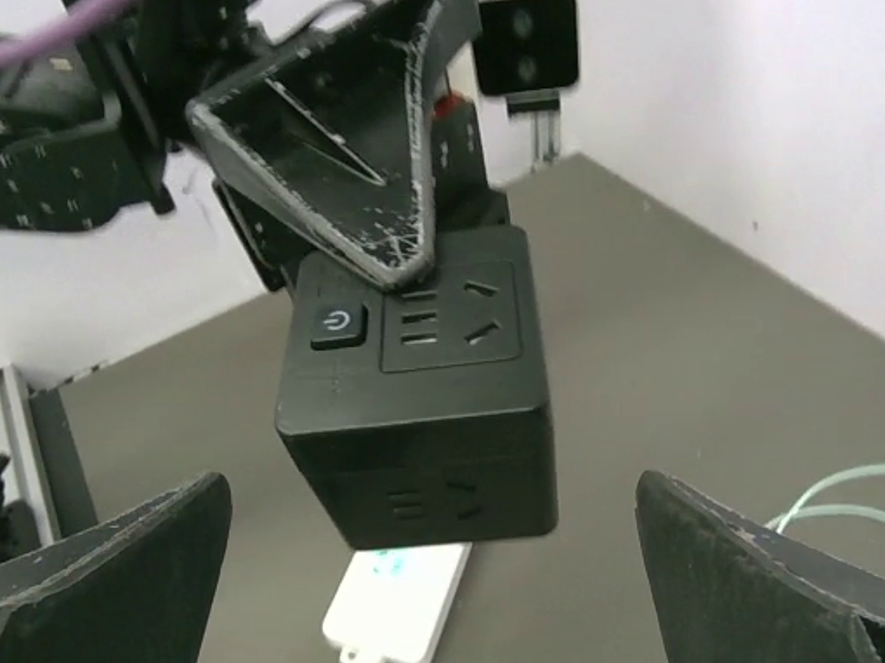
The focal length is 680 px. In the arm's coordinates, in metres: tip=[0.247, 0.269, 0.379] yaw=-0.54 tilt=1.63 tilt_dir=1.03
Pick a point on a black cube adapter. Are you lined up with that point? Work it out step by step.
Black cube adapter: at (417, 427)
Spot straight below the gripper: (432, 486)
Error right in the image: about -0.002 m
Error up in the image: about 0.005 m
Image right, in the arm's axes = (cos(yaw), sin(yaw)) = (cos(-0.54), sin(-0.54)) = (0.858, -0.514)
Image up, in the arm's axes = (-sin(yaw), cos(yaw)) = (0.514, 0.858)
Move = error right * image right + error up * image up = -0.002 * (0.858, -0.514) + 0.005 * (0.514, 0.858) = (0.001, 0.005) m
Target = tip + move = (0.247, 0.269) + (0.001, 0.005) = (0.248, 0.274) m
Distance to move = sqrt(0.001^2 + 0.005^2) = 0.005 m
Lined up (within 0.02 m)? 0.005 < 0.02, so yes
